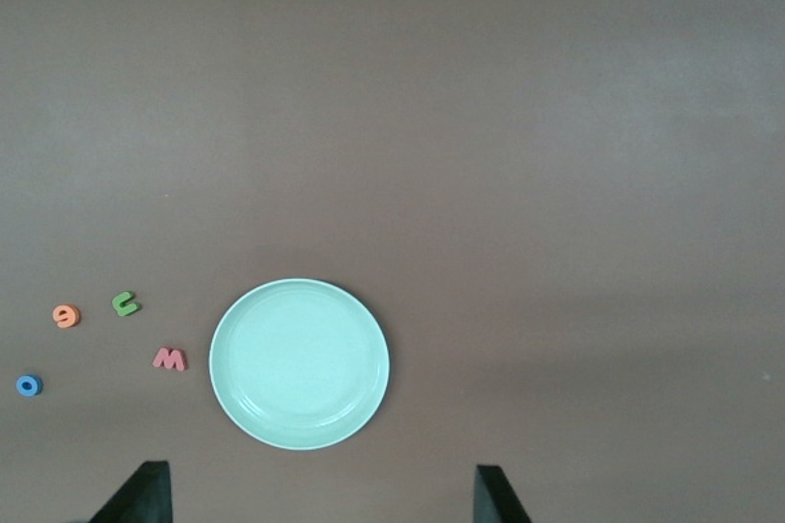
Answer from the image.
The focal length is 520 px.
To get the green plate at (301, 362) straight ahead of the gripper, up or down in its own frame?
It's down.
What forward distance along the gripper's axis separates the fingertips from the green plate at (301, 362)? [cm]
The green plate at (301, 362) is 42.0 centimeters ahead.
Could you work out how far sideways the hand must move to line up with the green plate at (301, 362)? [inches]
About 2.1 inches left.
